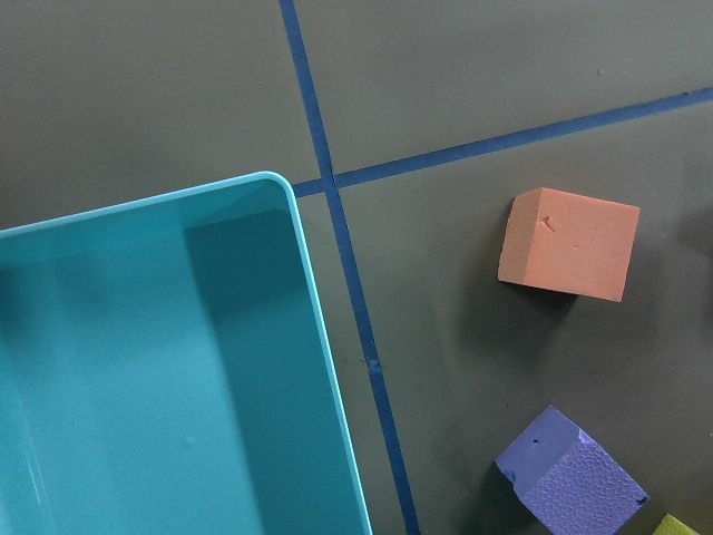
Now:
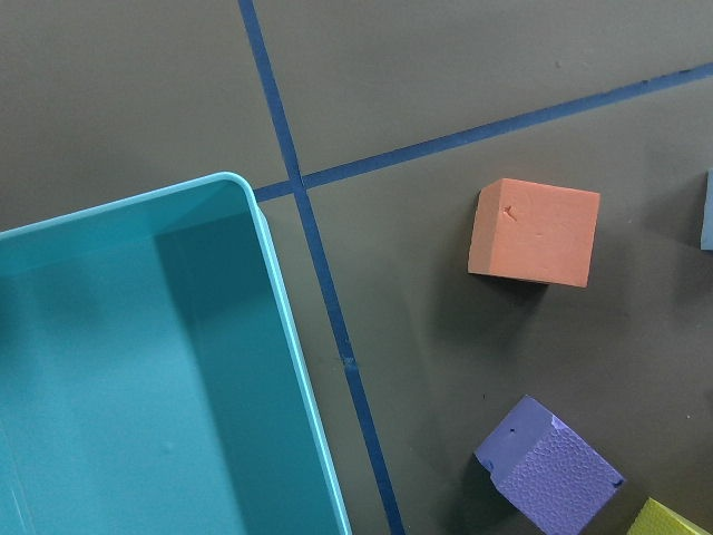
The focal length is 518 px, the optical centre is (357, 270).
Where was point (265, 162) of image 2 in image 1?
[298, 159]
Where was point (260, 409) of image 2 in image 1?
[281, 408]
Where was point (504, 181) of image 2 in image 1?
[542, 190]
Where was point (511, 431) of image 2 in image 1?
[535, 442]
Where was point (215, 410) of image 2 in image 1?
[237, 407]
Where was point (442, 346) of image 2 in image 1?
[468, 352]
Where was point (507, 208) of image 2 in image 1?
[545, 219]
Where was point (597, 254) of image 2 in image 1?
[629, 267]
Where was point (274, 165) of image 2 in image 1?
[307, 163]
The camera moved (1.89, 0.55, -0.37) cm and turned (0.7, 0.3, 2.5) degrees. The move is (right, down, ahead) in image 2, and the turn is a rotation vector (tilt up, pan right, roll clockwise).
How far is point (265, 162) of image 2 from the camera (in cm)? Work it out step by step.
Same point in image 1: (298, 159)
Lens distortion: small
Corrected for the turn = (298, 159) rotated by (-0.7, -0.3, -2.5) degrees = (291, 168)
Disparity in x = 291 − 265 = 26 px
Pixels from centre = 291 − 357 = -66 px
Depth = (focal length × move right − pixels from centre × move ahead) ÷ disparity = (518 × 1.89 − (-66) × (-0.37)) ÷ 26 = (979.02 − 24.42) ÷ 26 = 954.6 ÷ 26 = 36.7 cm
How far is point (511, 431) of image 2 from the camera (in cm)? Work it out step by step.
Same point in image 1: (535, 442)
Lens distortion: small
Corrected for the turn = (535, 442) rotated by (-0.7, -0.3, -2.5) degrees = (540, 441)
Disparity in x = 540 − 511 = 29 px
Pixels from centre = 540 − 357 = 183 px
Depth = (focal length × move right − pixels from centre × move ahead) ÷ disparity = (518 × 1.89 − 183 × (-0.37)) ÷ 29 = (979.02 − (-67.71)) ÷ 29 = 1046.73 ÷ 29 = 36.1 cm
